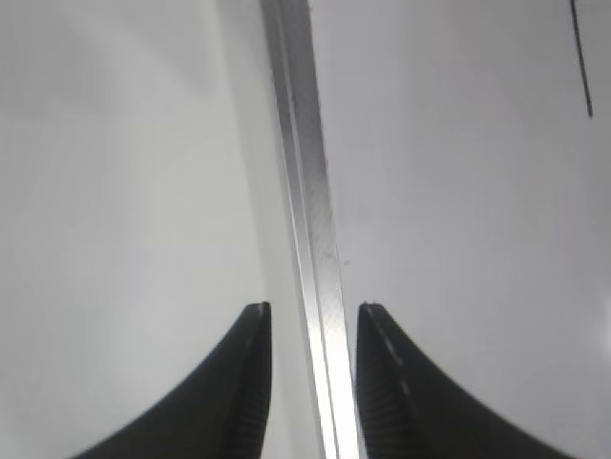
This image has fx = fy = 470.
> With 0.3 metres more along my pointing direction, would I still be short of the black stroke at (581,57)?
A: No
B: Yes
A
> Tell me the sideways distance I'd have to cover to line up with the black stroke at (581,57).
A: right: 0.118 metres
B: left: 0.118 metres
A
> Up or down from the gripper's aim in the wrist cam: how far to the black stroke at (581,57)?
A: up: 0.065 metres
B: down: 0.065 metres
A
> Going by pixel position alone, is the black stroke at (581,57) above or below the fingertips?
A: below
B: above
B
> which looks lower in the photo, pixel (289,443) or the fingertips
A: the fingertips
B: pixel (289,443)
B
